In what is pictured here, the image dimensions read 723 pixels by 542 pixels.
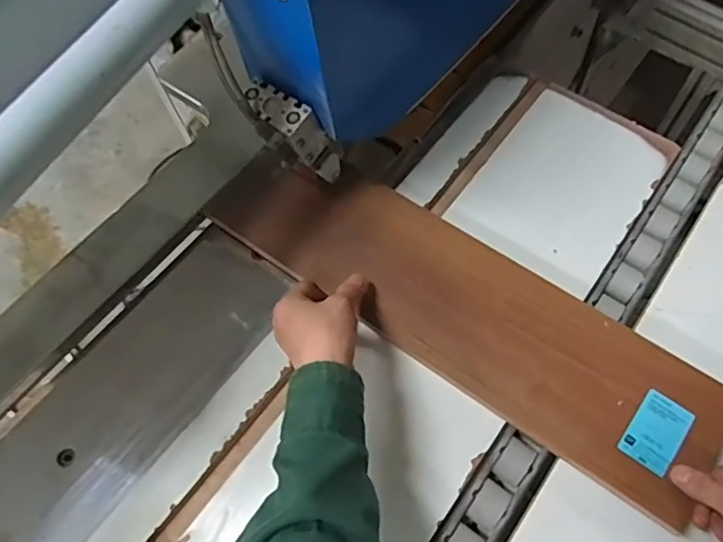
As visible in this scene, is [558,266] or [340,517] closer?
[340,517]

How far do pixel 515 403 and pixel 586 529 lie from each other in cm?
11.5

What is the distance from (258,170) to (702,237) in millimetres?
455

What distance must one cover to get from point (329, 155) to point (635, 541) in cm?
42.4

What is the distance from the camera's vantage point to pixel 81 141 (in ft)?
6.685

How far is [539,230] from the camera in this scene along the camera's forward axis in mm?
552

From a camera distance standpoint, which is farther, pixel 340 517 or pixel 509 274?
pixel 509 274

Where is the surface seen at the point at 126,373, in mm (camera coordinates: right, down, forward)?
(-212, 94, 535)

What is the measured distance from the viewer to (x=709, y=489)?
382mm

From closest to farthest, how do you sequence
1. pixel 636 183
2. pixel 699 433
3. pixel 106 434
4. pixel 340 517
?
1. pixel 340 517
2. pixel 699 433
3. pixel 106 434
4. pixel 636 183

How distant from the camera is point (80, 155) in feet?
6.634

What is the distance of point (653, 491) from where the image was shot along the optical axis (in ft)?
1.365

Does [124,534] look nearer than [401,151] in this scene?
Yes

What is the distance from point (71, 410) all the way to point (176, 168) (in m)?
0.403

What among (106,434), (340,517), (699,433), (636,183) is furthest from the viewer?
(636,183)

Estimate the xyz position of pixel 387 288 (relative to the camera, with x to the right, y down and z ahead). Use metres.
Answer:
(0.025, 0.016, 0.518)

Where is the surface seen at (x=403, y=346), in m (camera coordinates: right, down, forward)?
(0.038, 0.068, 0.503)

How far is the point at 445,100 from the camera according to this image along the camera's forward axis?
25.72 inches

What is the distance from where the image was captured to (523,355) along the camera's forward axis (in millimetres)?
478

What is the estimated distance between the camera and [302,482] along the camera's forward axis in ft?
1.131

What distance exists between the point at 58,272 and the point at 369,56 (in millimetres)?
509

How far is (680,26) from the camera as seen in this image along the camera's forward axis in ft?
2.984

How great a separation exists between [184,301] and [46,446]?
17.5 cm
